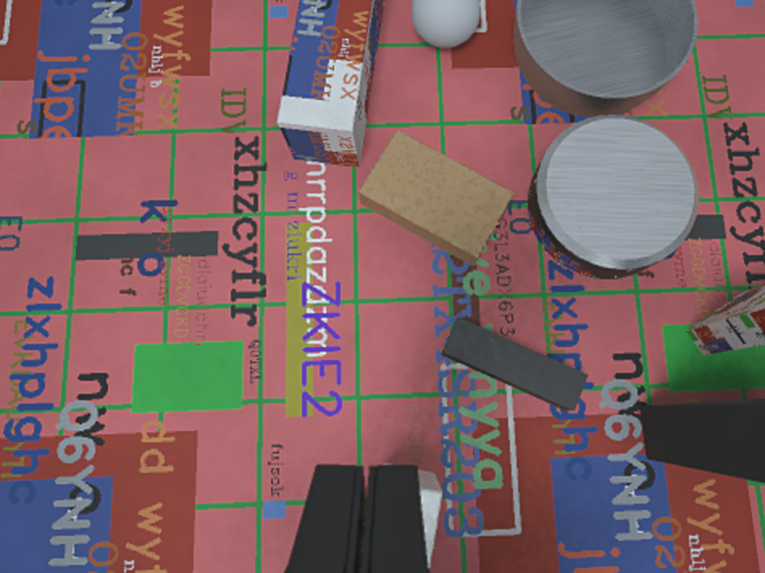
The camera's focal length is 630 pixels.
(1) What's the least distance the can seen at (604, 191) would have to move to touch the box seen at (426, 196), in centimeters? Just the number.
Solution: 1.0
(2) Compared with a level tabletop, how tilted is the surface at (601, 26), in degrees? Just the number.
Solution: 0
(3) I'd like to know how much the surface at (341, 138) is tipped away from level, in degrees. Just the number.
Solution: 89
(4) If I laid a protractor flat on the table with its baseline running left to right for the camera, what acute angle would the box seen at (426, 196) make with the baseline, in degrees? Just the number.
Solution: 30
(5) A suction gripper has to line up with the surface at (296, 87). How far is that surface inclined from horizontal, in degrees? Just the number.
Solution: 0
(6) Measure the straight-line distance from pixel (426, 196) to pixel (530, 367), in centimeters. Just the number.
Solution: 10.5
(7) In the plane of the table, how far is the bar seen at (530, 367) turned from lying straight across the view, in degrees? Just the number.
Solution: 25
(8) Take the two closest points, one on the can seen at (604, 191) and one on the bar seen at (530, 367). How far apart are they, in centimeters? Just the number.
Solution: 5.1
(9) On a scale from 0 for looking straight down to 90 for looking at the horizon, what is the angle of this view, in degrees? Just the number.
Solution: 11
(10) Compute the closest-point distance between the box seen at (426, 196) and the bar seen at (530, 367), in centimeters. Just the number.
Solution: 3.2
